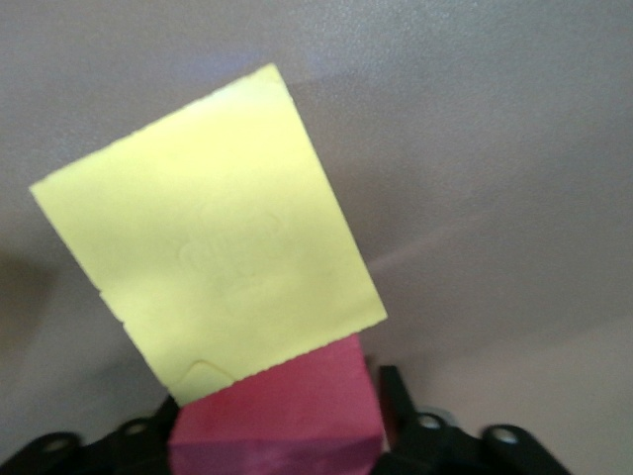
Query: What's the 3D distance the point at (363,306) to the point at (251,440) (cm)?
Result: 4.3 centimeters
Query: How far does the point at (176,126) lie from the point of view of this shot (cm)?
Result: 7.8 centimeters
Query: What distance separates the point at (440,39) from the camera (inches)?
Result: 5.1 inches
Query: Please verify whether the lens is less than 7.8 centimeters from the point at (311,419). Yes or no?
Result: No
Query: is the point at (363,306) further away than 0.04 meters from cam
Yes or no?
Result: Yes
